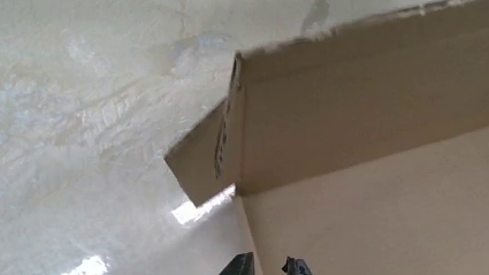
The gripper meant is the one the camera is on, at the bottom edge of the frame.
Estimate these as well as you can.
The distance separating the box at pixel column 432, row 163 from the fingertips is 17.9 centimetres.
